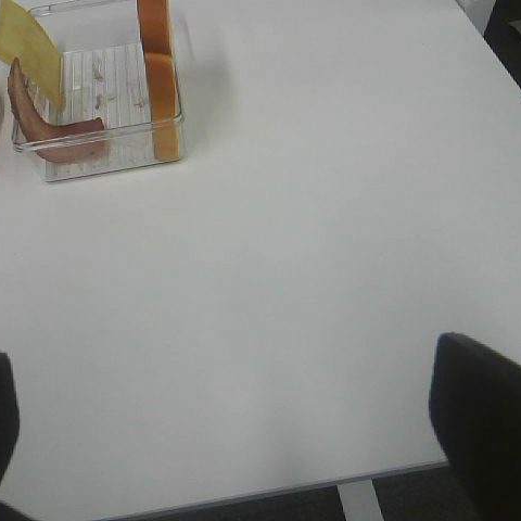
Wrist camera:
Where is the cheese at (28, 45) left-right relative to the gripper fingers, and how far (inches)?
Approximately 6.0 in to the left.

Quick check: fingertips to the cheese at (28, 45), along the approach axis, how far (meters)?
Estimated 0.408 m.

